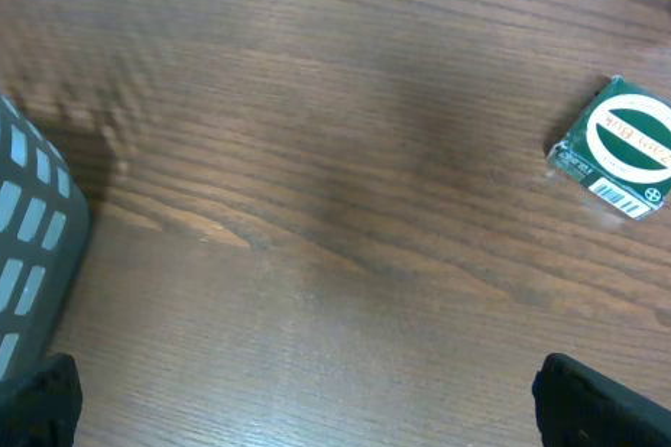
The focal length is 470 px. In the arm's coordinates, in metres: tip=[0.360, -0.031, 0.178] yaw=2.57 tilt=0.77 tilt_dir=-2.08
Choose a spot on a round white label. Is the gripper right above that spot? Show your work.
Round white label: at (634, 101)
Where the gripper would land: (320, 374)
Gap right in the picture ≈ 0.190 m
Gap up in the picture ≈ 0.158 m
Picture right, in the arm's axes = (cos(yaw), sin(yaw)) = (cos(2.57), sin(2.57)) = (-0.841, 0.541)
Picture up, in the arm's axes = (-sin(yaw), cos(yaw)) = (-0.541, -0.841)
Move = gap right × picture right + gap up × picture up = 0.190 × (-0.841, 0.541) + 0.158 × (-0.541, -0.841) = (-0.245, -0.030) m
New position = tip + move = (0.360, -0.031) + (-0.245, -0.030) = (0.115, -0.061) m
Length of the move = √((-0.245)² + (-0.030)²) = 0.247 m
Lined up (within 0.02 m)? 0.247 ≥ 0.02, so no
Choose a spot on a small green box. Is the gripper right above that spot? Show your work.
Small green box: at (634, 142)
Where the gripper would land: (320, 374)
Gap right in the picture ≈ 0.186 m
Gap up in the picture ≈ 0.131 m
Picture right, in the arm's axes = (cos(yaw), sin(yaw)) = (cos(2.57), sin(2.57)) = (-0.841, 0.541)
Picture up, in the arm's axes = (-sin(yaw), cos(yaw)) = (-0.541, -0.841)
Move = gap right × picture right + gap up × picture up = 0.186 × (-0.841, 0.541) + 0.131 × (-0.541, -0.841) = (-0.227, -0.010) m
New position = tip + move = (0.360, -0.031) + (-0.227, -0.010) = (0.133, -0.041) m
Length of the move = √((-0.227)² + (-0.010)²) = 0.227 m
Lined up (within 0.02 m)? 0.227 ≥ 0.02, so no
